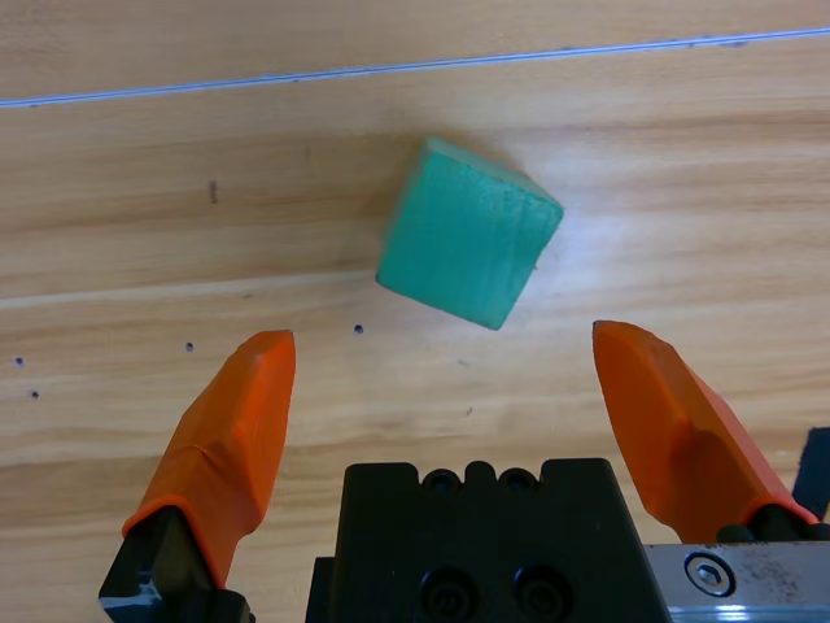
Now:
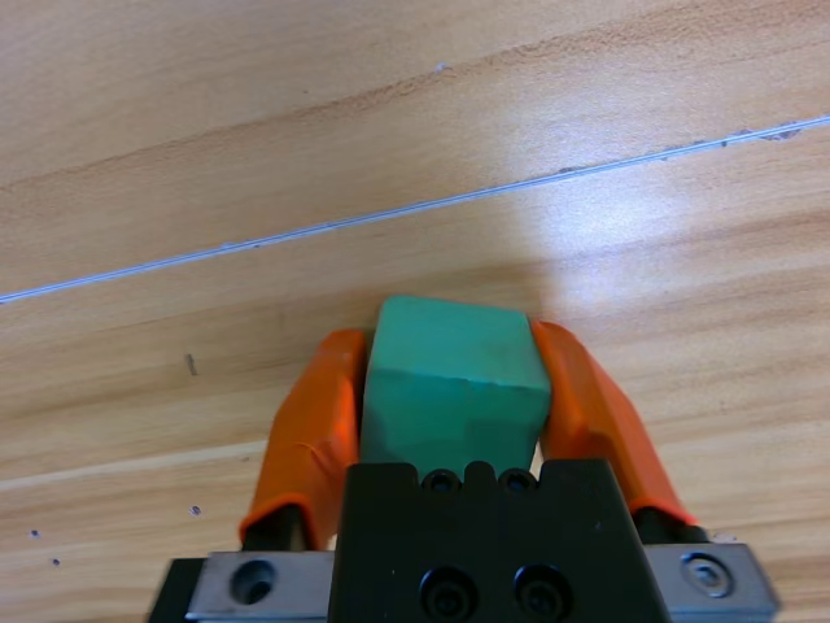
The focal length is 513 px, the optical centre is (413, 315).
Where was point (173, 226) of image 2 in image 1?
[223, 50]
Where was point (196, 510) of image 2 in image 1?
[189, 347]
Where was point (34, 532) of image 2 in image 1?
[18, 360]
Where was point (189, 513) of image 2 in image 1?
[182, 349]
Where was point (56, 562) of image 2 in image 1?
[35, 395]
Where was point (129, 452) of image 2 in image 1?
[134, 279]
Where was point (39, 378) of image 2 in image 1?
[59, 190]
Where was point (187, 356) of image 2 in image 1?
[211, 183]
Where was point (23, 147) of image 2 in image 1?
out of view
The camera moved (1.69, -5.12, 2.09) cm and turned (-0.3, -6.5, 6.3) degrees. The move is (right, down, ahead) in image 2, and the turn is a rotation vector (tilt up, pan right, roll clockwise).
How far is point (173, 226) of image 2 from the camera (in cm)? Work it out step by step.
Same point in image 1: (223, 50)
Lens distortion: small
With the camera's turn undone = (223, 50) rotated by (0.3, 6.5, -6.3) degrees = (260, 75)
Disparity in y = 75 - 226 = -151 px
Pixels from centre = 75 - 315 = -240 px
Depth = (focal length · move down - pixels from centre · move ahead) / disparity = (513 · (-5.12) - (-240) · 2.09) / (-151) = (-2626.56 - (-501.6)) / (-151) = -2124.96 / (-151) = 14.1 cm
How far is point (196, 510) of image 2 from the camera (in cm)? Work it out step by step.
Same point in image 1: (189, 347)
Lens distortion: small
With the camera's turn undone = (189, 347) rotated by (0.3, 6.5, -6.3) degrees = (260, 363)
Disparity in y = 363 - 510 = -147 px
Pixels from centre = 363 - 315 = 48 px
Depth = (focal length · move down - pixels from centre · move ahead) / disparity = (513 · (-5.12) - 48 · 2.09) / (-147) = (-2626.56 - 100.32) / (-147) = -2726.88 / (-147) = 18.6 cm
